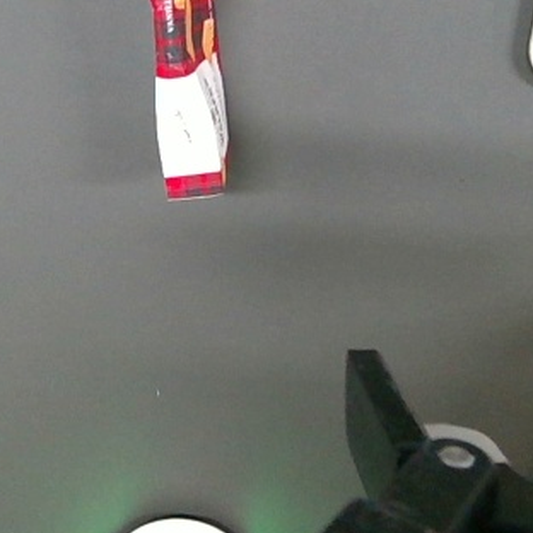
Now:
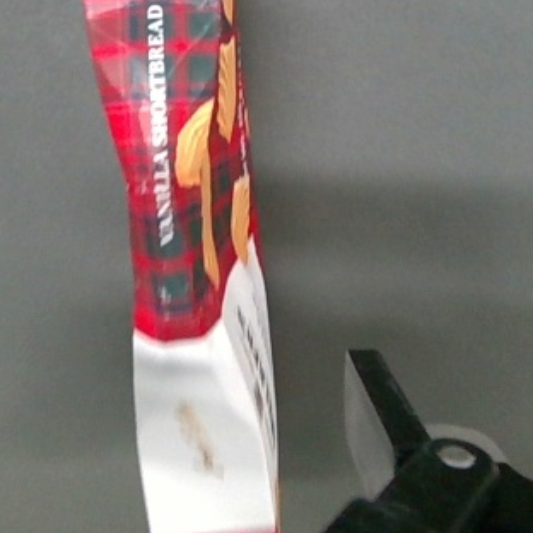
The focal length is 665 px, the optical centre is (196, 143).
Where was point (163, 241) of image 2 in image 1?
[169, 31]
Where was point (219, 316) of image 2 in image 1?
[194, 71]
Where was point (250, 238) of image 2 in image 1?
[213, 53]
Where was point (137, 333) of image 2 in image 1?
[157, 77]
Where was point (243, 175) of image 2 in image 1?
[209, 18]
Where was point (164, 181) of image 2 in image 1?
[169, 5]
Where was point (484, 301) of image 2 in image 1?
[341, 90]
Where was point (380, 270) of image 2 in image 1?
[285, 73]
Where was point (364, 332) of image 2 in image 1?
[277, 108]
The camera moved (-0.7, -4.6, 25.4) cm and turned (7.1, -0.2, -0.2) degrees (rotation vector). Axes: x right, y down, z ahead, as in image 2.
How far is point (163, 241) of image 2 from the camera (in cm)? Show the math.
Same point in image 1: (169, 31)
Lens distortion: small
Without the rotation = (169, 31) rotated by (-7.1, 0.2, 0.2) degrees = (172, 114)
Disparity in y = 114 - 241 = -127 px
Pixels from centre = 114 - 143 = -29 px
Depth = (focal length * move down - pixels from centre * move ahead) / disparity = (665 * (-4.6) - (-29) * 25.4) / (-127) = (-3059 - (-736.6)) / (-127) = -2322.4 / (-127) = 18.3 cm
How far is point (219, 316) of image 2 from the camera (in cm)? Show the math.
Same point in image 1: (194, 71)
Lens distortion: small
Without the rotation = (194, 71) rotated by (-7.1, 0.2, 0.2) degrees = (196, 154)
Disparity in y = 154 - 316 = -162 px
Pixels from centre = 154 - 143 = 11 px
Depth = (focal length * move down - pixels from centre * move ahead) / disparity = (665 * (-4.6) - 11 * 25.4) / (-162) = (-3059 - 279.4) / (-162) = -3338.4 / (-162) = 20.6 cm
